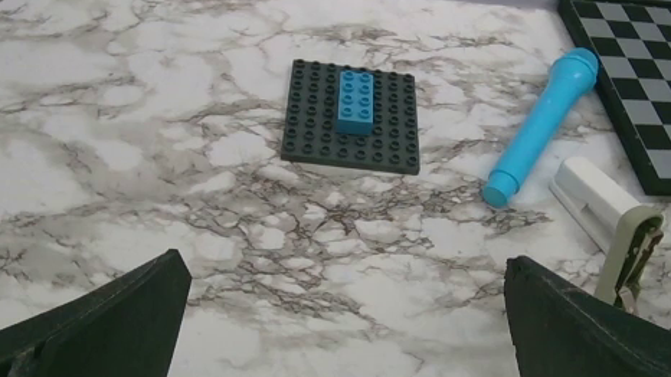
From the fingertips, the distance to the dark studded baseplate comes to 40.2 cm.
